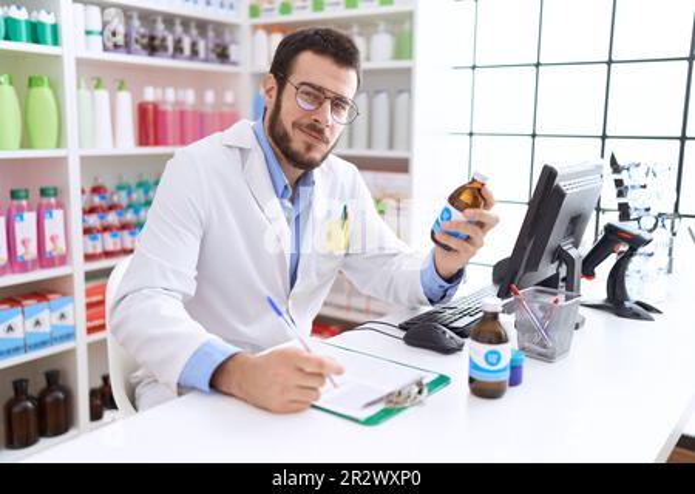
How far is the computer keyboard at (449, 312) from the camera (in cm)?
158.9
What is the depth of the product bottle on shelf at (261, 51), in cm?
330.7
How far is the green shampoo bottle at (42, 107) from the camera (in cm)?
249.8
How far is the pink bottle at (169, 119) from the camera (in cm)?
307.8
